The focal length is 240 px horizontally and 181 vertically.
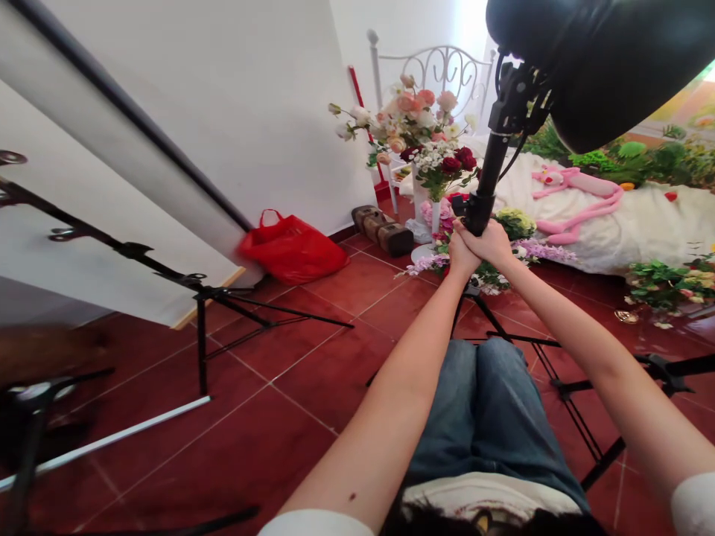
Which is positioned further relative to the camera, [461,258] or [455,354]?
[455,354]

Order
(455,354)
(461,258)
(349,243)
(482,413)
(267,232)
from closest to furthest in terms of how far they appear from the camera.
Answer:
(461,258) < (482,413) < (455,354) < (267,232) < (349,243)

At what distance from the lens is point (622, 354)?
0.554 feet

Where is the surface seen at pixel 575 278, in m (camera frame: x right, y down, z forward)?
(1.441, 0.099, 1.234)

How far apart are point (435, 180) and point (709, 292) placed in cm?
131.1

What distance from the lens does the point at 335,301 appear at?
1484 mm

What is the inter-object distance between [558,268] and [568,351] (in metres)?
1.540

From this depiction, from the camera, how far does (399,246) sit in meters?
1.581

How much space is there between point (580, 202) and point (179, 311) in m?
2.067

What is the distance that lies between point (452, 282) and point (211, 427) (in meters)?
1.221

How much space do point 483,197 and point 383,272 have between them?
1.362m

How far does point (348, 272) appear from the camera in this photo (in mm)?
1700

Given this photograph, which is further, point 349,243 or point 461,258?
point 349,243

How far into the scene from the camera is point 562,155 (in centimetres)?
162.1

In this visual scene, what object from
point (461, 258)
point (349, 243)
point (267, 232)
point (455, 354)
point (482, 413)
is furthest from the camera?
point (349, 243)

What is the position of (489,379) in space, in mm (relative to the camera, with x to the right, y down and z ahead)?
(272, 335, 466)

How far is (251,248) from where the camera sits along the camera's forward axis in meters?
1.497

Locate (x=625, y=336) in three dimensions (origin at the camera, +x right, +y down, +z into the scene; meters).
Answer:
(1.536, 0.569, 0.940)

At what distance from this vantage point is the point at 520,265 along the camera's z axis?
0.297 metres

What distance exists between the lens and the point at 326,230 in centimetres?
188.8

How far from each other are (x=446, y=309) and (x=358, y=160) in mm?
1468

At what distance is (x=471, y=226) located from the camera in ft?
1.123
